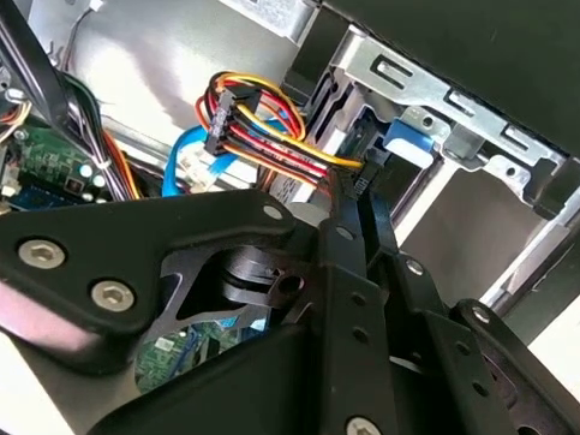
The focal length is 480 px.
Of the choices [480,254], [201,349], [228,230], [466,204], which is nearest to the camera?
[228,230]

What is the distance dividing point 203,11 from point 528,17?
0.685 feet

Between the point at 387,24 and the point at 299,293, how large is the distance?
0.074 m

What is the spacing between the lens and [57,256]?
7.5 cm

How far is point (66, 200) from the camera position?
0.317m

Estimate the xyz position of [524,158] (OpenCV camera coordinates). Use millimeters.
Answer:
(74, -19, 147)

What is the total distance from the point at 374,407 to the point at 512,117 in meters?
0.103

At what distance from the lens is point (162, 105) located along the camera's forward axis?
1.024ft

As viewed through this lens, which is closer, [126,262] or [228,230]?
[126,262]

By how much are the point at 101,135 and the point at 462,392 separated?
0.219m

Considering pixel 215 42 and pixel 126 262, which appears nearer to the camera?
pixel 126 262

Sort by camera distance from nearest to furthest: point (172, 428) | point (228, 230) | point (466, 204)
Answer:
point (172, 428) < point (228, 230) < point (466, 204)

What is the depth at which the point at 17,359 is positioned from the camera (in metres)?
0.070

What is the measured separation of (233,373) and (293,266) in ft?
0.155

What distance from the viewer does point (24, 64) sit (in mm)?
179

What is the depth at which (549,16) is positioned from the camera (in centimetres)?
12.4

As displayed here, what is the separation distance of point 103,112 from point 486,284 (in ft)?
0.832

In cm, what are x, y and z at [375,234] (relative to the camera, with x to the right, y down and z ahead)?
(2.5, 0.5, 14.1)

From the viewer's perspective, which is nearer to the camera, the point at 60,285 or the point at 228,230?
the point at 60,285

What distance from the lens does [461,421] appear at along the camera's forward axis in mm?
75

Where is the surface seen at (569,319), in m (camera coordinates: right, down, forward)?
(0.244, 0.089, 0.397)

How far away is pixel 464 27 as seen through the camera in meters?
0.126

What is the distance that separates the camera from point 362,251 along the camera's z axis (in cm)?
12.3
